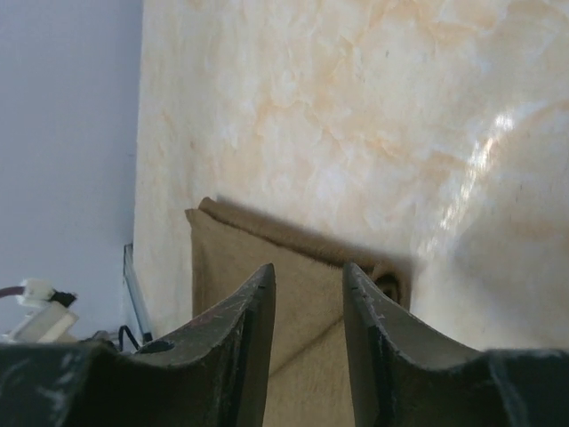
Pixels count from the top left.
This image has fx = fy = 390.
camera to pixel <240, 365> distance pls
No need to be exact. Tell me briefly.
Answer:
Close to 0.08 metres.
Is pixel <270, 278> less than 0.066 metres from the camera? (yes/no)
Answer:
no
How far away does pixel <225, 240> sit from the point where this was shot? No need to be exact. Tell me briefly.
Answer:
I'd estimate 0.32 metres.
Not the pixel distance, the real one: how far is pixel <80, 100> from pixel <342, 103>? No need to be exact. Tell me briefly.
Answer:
Straight line: 0.55 metres.
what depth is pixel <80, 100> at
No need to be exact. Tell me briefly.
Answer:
Maybe 0.61 metres.
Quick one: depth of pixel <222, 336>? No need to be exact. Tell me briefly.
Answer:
About 0.08 metres.
